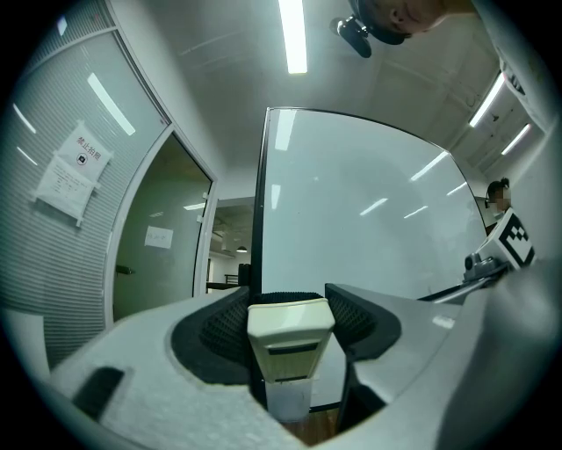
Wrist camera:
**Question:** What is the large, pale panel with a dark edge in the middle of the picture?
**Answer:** It is a whiteboard.

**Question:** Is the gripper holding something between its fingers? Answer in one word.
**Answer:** Yes

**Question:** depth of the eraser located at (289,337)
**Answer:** 5.9 centimeters

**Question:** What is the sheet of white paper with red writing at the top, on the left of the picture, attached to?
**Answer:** The ribbed glass wall

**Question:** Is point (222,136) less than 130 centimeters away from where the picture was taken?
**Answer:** no

